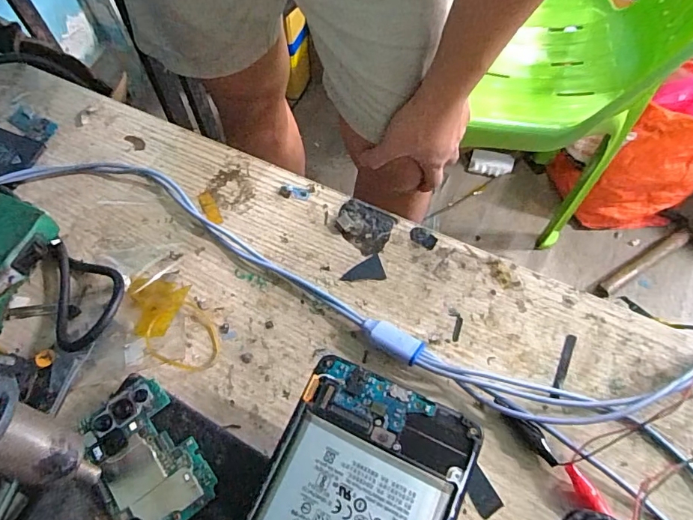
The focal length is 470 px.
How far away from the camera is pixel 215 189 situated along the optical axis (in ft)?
0.974

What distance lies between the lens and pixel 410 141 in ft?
1.767

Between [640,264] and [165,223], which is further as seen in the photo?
[640,264]

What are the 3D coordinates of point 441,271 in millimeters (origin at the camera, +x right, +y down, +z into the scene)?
(53, 7, 273)

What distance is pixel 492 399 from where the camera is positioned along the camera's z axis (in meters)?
0.236

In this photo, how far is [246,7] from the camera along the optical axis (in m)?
0.557

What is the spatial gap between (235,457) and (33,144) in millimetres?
263

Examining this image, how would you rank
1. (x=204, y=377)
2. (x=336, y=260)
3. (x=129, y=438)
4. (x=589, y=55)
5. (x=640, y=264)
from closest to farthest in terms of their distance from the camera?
(x=129, y=438) → (x=204, y=377) → (x=336, y=260) → (x=589, y=55) → (x=640, y=264)

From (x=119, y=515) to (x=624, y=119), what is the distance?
87.1cm

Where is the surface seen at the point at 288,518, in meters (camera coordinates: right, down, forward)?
(-0.022, 0.100, 0.173)

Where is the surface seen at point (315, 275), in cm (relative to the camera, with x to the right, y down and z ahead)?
(-1.9, 0.9, 27.1)

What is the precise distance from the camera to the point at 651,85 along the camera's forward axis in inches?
28.26

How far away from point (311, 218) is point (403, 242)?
2.28 inches

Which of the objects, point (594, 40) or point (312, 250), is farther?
point (594, 40)

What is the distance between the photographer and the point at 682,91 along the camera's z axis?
105.9 centimetres

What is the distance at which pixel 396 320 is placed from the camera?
0.850 ft

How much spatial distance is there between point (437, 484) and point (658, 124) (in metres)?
1.052

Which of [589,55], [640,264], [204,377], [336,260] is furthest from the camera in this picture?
[640,264]

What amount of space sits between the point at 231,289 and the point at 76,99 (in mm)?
201

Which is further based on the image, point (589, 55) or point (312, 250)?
point (589, 55)

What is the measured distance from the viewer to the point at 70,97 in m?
0.333

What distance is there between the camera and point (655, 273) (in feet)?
3.616

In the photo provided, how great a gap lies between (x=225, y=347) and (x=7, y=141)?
22.4cm
